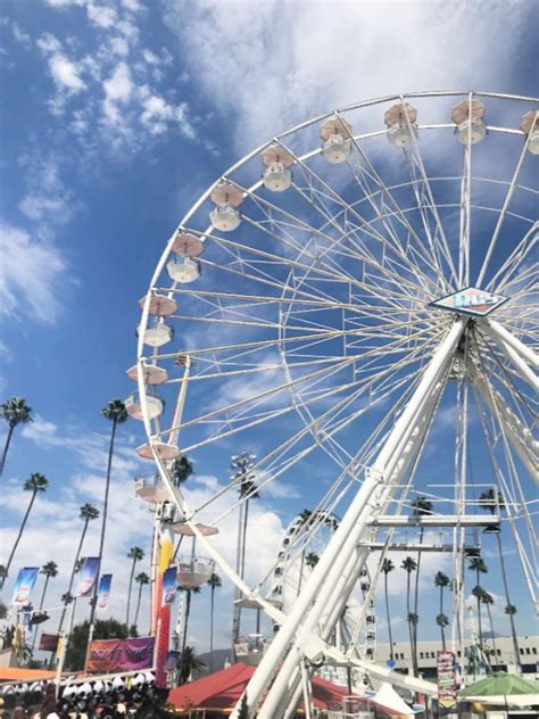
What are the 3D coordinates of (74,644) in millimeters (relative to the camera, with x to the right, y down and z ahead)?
(-20841, 30441, 66062)

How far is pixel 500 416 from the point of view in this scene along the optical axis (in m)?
17.9

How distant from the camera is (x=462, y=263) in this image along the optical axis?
61.1 ft

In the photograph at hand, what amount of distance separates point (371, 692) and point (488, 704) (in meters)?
15.3

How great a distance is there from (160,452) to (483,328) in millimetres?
9892

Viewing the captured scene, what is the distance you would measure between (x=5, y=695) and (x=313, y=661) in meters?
11.3

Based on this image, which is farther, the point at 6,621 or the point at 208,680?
the point at 6,621

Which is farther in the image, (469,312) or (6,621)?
(6,621)

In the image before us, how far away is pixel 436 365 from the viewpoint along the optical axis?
16.7 metres

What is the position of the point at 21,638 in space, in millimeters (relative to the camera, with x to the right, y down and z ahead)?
(-11053, 12419, 27500)

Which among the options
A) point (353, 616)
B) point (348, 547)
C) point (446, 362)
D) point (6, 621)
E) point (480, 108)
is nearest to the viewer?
point (348, 547)

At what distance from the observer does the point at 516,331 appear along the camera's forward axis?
18297 mm

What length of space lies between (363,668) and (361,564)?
307 centimetres

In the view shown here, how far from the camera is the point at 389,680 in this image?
1459 centimetres

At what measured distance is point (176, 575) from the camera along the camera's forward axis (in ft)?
77.0

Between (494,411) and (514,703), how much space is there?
752 centimetres

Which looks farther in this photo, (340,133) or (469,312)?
(340,133)

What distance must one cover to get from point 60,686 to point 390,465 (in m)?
11.5

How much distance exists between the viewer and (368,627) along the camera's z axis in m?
54.2

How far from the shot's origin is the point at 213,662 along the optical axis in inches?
2726

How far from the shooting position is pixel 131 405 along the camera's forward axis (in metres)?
19.8

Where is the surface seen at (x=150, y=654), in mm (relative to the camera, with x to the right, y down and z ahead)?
(-4409, 10949, 22938)

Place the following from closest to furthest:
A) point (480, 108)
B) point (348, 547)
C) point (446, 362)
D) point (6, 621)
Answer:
point (348, 547) < point (446, 362) < point (480, 108) < point (6, 621)
